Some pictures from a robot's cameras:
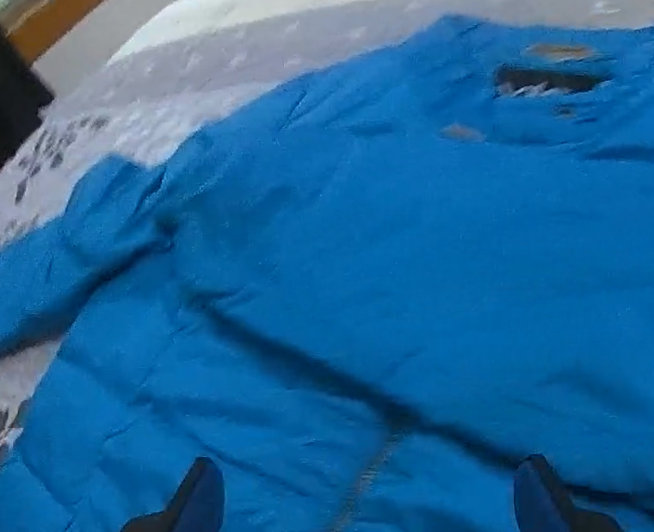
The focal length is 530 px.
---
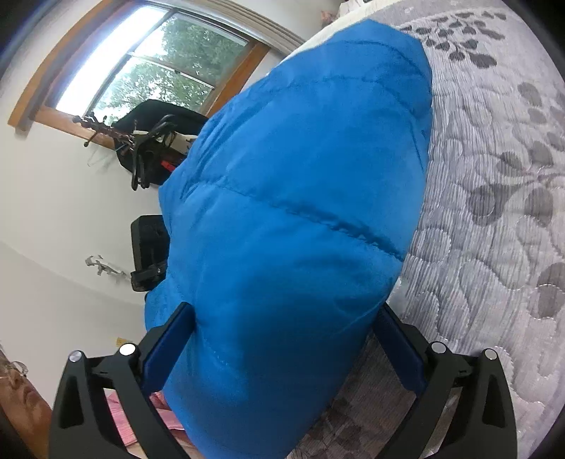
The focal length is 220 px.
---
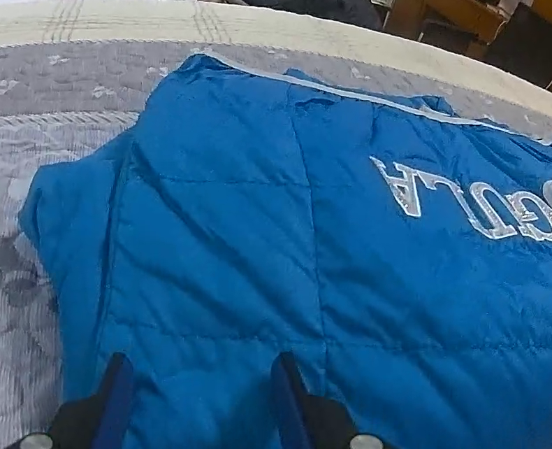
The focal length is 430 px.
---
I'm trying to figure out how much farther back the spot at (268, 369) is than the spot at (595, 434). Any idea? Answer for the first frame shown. roughly 75 millimetres
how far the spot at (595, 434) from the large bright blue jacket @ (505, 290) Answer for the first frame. roughly 68 millimetres
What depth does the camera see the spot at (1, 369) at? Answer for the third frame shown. roughly 150 millimetres
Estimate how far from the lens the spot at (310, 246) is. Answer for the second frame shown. roughly 86 millimetres
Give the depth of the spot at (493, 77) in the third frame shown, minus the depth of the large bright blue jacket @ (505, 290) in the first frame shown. 465 millimetres
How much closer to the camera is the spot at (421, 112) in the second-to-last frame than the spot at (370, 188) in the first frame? 165 millimetres
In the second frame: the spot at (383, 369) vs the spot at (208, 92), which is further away the spot at (208, 92)
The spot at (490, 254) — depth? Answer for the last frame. roughly 198 millimetres
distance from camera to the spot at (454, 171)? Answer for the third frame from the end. roughly 253 millimetres
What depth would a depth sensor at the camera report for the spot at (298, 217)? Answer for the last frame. roughly 174 millimetres
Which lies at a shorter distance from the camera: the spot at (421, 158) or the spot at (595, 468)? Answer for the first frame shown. the spot at (595, 468)
